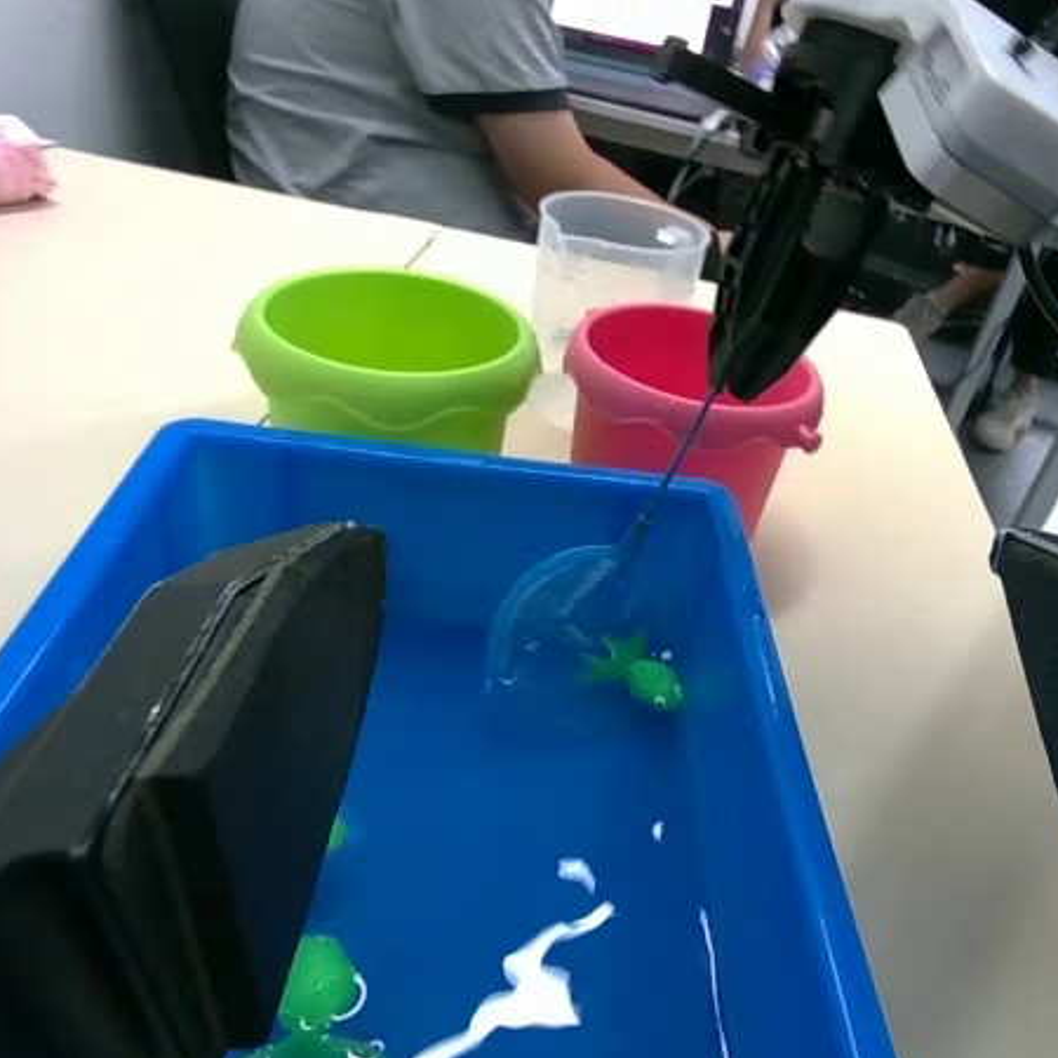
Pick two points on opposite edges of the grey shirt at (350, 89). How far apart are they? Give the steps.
True span ≈ 32.8 cm
Edges: (231, 89), (565, 89)
Span in the image = 565 − 231 = 334 px
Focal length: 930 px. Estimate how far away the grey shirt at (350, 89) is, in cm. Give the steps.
Distance from the camera = focal length × true span / span in the image = 930 × 32.8 / 334 = 91.3 cm
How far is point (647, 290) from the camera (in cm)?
48.1
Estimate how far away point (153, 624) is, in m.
0.067
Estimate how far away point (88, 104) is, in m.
0.845
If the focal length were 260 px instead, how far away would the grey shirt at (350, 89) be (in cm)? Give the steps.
Distance from the camera = focal length × true span / span in the image = 260 × 32.8 / 334 = 25.5 cm
